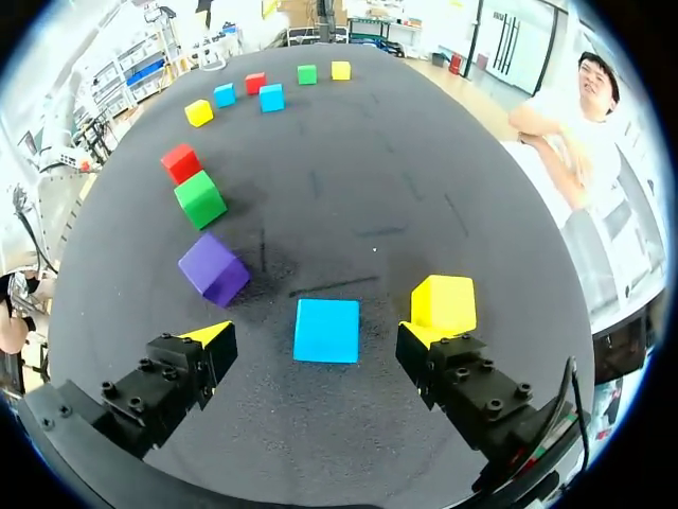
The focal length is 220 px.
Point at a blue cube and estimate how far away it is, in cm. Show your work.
Location: (325, 331)
Edge pixels: (294, 329), (359, 332)
Span in pixels = sqrt((359 - 294)**2 + (332 - 329)**2) = 65 px
Physical span ~ 3.1 cm
Distance from the camera = focal length * physical span / span in pixels = 220 * 3.1 / 65 = 10.5 cm
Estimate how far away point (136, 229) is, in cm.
16.7
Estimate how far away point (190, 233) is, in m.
0.162
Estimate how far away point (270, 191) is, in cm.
18.1
